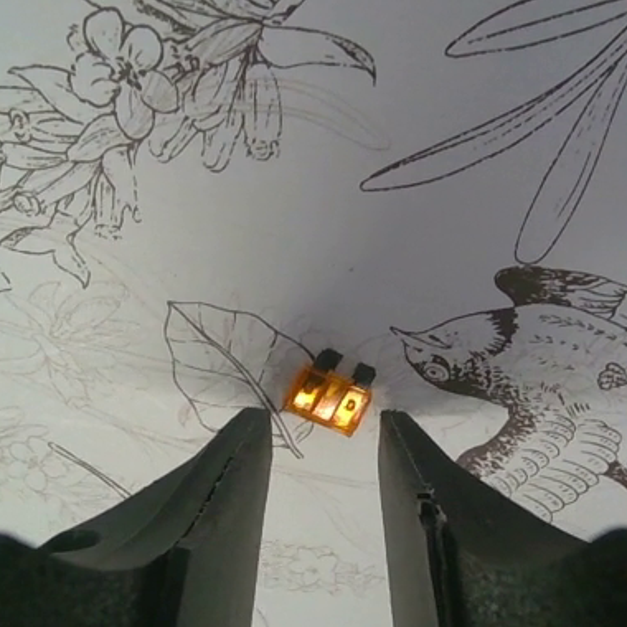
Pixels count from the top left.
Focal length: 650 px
<question>So how far away from us is the small orange fuse at (330, 400) in this picture? No need to be exact.</question>
<answer>6 inches</answer>
